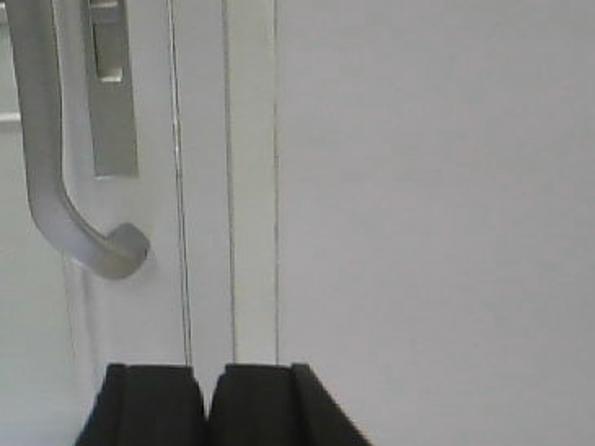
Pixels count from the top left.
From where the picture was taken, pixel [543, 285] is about 59.5 cm away.
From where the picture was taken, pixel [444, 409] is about 62.1 cm away.
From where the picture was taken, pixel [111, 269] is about 49.2 cm away.
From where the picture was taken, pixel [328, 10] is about 49.2 cm away.
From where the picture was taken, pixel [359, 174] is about 53.9 cm away.
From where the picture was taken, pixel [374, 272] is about 56.8 cm away.
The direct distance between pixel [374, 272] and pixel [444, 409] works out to 12.9 cm.
